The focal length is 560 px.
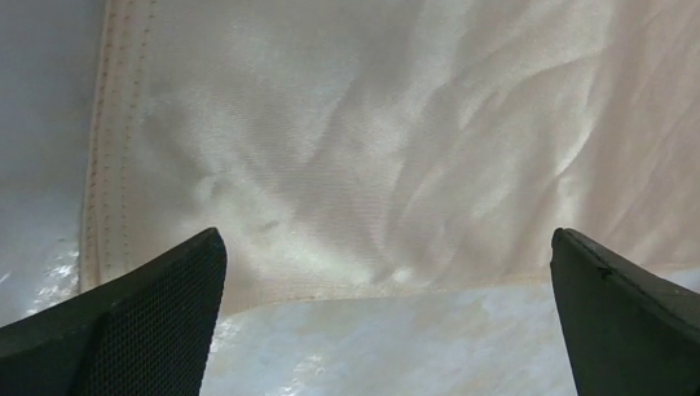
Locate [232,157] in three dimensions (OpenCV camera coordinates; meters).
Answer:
(-0.032, -0.011, 0.157)

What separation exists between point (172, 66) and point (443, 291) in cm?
16.3

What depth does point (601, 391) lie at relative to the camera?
4.41 inches

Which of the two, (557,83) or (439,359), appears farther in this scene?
(439,359)

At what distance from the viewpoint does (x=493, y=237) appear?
241 millimetres

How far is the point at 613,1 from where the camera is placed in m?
0.18

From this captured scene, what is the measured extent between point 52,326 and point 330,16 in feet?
0.31

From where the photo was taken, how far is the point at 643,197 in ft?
0.92

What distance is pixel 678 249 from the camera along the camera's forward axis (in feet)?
1.14

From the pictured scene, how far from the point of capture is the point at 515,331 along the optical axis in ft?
1.04

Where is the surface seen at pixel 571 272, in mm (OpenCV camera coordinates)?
(53, 18, 130)

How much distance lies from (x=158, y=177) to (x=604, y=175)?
0.640 ft

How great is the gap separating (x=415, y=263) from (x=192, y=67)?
12.6 cm

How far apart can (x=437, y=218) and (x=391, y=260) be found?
25 millimetres

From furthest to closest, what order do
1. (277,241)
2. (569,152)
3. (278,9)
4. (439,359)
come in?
(439,359) → (569,152) → (277,241) → (278,9)

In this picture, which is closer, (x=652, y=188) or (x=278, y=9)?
(x=278, y=9)

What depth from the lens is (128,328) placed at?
98mm

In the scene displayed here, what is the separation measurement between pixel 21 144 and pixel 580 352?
13.5 centimetres

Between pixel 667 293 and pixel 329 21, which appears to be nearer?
pixel 667 293

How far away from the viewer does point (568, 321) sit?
132 mm

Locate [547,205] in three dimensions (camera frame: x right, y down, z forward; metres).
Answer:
(0.089, 0.003, 0.244)

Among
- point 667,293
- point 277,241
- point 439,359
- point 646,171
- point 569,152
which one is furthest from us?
point 439,359

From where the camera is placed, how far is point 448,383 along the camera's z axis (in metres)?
0.32
